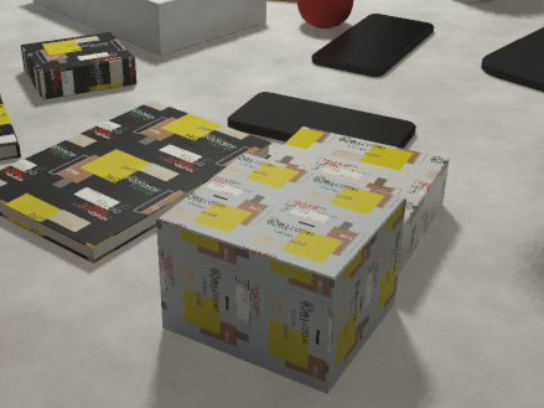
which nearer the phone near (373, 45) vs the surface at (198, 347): The surface at (198, 347).
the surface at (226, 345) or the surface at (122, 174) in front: The surface at (226, 345).
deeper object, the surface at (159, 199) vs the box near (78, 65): The box near (78, 65).
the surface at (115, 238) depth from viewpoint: 55 cm.
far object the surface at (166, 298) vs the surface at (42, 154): The surface at (42, 154).
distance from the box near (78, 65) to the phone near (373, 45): 29 cm.
